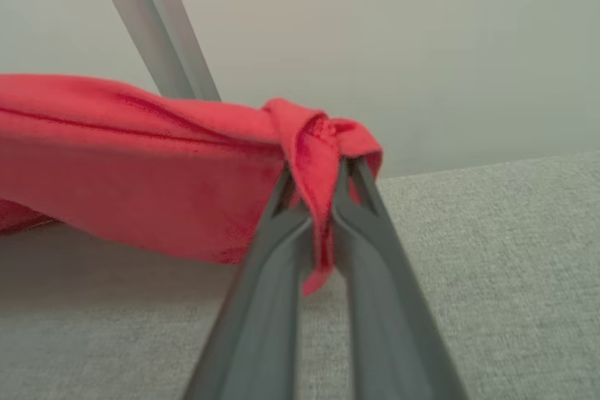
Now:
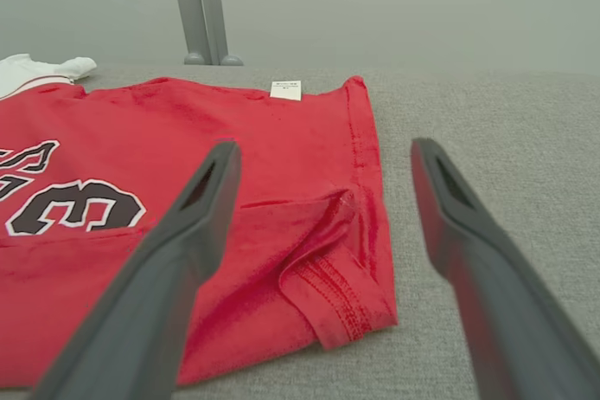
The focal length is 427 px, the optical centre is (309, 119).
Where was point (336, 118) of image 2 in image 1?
out of view
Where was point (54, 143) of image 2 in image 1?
out of view
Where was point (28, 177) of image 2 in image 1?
out of view
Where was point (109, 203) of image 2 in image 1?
out of view
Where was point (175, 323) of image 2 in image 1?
on the gripper
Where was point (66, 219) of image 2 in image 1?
out of view
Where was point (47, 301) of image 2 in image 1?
out of view
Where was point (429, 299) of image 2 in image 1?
out of view
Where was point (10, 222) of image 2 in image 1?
out of view
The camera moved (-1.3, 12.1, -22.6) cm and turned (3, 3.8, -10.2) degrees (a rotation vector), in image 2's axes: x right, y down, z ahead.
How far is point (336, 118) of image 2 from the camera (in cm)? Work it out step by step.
Same point in image 1: out of view, so can't triangulate
Depth ≈ 32.2 cm
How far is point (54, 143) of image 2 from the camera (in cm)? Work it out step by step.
Same point in image 1: out of view, so can't triangulate
Depth ≈ 29.0 cm
